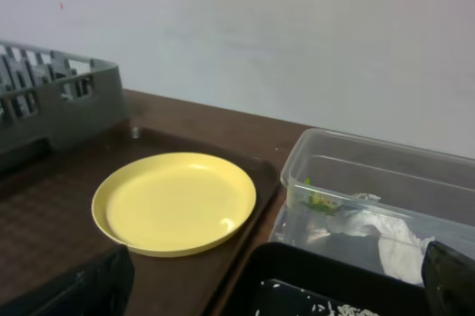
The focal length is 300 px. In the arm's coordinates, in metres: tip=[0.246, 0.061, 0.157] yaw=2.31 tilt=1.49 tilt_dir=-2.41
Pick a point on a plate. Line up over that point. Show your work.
Plate: at (174, 202)
Where the gripper would land: below the picture
Error right in the picture ≈ -0.110 m
Error up in the picture ≈ 0.228 m
Picture right, in the arm's axes = (cos(yaw), sin(yaw)) = (cos(2.31), sin(2.31)) = (-0.674, 0.739)
Picture up, in the arm's axes = (-sin(yaw), cos(yaw)) = (-0.739, -0.674)
Move = error right · picture right + error up · picture up = -0.110 · (-0.674, 0.739) + 0.228 · (-0.739, -0.674) = (-0.094, -0.235) m
New position = tip + move = (0.246, 0.061) + (-0.094, -0.235) = (0.152, -0.174) m
Distance to move = √((-0.094)² + (-0.235)²) = 0.253 m
Lined up before moving (within 0.02 m)? 0.253 ≥ 0.02, so no
